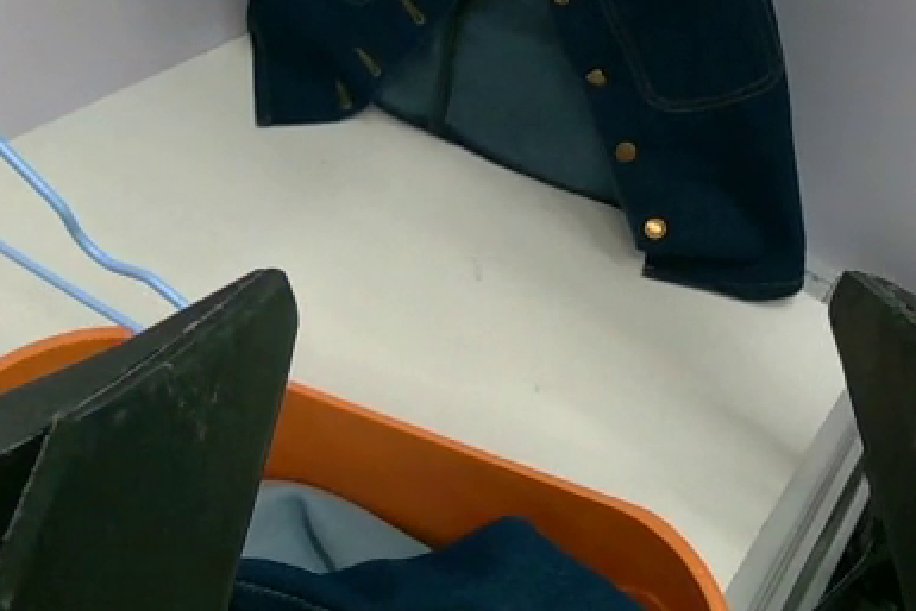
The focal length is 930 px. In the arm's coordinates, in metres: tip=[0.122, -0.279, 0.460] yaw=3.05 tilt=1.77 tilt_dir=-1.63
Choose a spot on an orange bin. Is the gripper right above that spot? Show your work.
Orange bin: pixel (438, 488)
Spot straight below the gripper: below the picture
Gap right in the picture ~ -0.020 m
Gap up in the picture ~ 0.168 m
Picture right, in the arm's axes = (cos(yaw), sin(yaw)) = (cos(3.05), sin(3.05)) = (-0.996, 0.091)
Picture up, in the arm's axes = (-sin(yaw), cos(yaw)) = (-0.091, -0.996)
Move = gap right * picture right + gap up * picture up = -0.020 * (-0.996, 0.091) + 0.168 * (-0.091, -0.996) = (0.005, -0.169) m
Goal = tip + move = (0.122, -0.279) + (0.005, -0.169) = (0.127, -0.448) m
Distance to move = sqrt(0.005**2 + (-0.169)**2) = 0.169 m
Lined up (within 0.02 m)? 0.169 >= 0.02, so no
